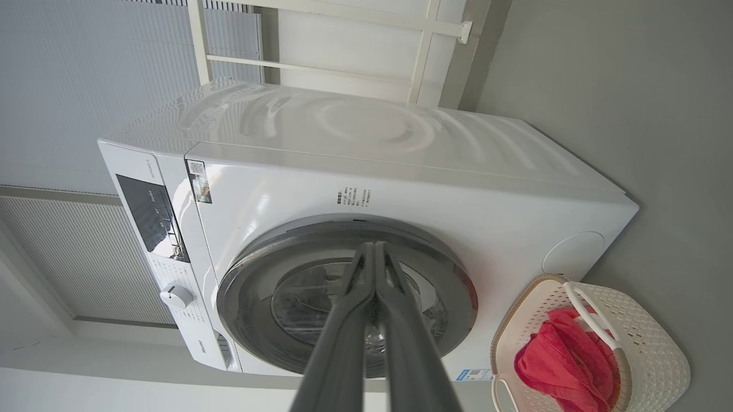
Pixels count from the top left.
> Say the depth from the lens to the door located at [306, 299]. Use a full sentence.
Along the camera's viewing axis, the door located at [306, 299] is 56cm out.
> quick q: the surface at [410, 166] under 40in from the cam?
Yes.
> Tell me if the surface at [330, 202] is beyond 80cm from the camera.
No.
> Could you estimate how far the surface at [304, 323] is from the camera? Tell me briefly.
The surface at [304, 323] is at a depth of 60cm.
